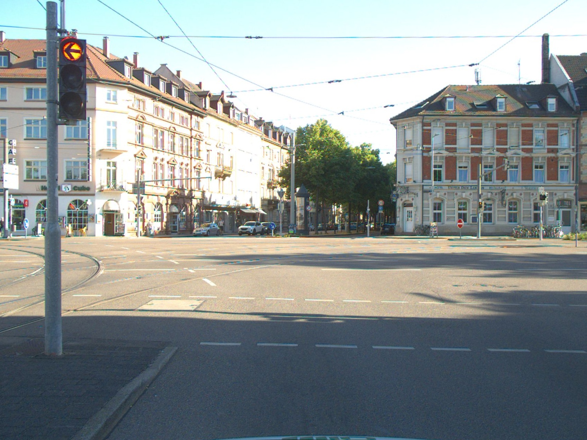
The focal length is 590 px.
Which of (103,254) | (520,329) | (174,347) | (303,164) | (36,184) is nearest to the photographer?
(174,347)

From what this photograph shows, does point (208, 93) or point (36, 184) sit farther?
point (208, 93)

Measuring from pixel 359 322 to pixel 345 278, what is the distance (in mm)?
5706

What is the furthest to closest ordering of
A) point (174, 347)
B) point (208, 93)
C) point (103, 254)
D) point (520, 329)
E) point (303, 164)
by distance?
point (208, 93), point (303, 164), point (103, 254), point (520, 329), point (174, 347)

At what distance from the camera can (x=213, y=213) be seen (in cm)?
7947

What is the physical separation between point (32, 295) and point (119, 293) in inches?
59.9

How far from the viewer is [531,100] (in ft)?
197

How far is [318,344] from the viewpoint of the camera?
707cm

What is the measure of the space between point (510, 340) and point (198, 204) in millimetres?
69078

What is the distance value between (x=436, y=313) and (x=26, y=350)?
6.05 metres

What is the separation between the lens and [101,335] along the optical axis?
23.6 ft

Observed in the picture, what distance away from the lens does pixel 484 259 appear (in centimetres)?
2102

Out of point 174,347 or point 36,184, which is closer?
point 174,347

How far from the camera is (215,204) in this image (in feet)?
259

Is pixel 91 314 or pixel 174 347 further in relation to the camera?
pixel 91 314

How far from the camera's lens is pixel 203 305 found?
31.7 ft

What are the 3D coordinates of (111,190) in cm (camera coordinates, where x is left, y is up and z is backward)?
(1745, 272, -5700)

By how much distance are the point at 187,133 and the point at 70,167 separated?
18.4 m

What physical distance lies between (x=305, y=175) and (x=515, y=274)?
53346mm

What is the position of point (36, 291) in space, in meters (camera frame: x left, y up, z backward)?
(4.97, -1.32, -11.51)

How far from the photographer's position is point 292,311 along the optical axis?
9361mm

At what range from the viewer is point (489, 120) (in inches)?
2277

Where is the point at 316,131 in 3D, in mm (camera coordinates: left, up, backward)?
(-2700, 9817, -68407)
